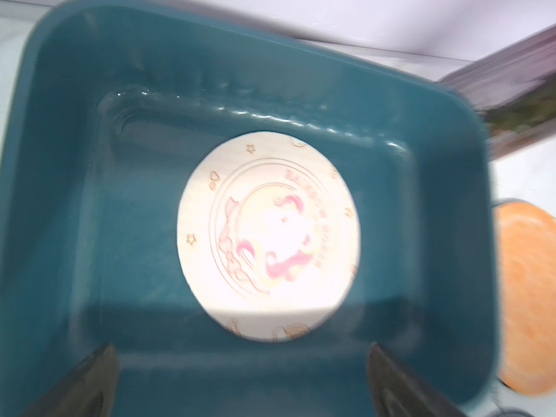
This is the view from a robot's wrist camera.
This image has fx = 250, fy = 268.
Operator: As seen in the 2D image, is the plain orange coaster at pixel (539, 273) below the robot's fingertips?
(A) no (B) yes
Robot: A
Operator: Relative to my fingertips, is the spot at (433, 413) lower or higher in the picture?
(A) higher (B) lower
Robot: B
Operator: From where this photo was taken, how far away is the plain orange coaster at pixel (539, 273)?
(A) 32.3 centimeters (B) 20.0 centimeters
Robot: A
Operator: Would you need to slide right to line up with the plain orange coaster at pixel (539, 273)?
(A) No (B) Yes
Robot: B
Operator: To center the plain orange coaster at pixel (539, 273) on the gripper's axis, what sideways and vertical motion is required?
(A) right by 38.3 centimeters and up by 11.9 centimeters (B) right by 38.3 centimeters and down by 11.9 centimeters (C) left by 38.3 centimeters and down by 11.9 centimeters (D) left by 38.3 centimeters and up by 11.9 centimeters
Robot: B
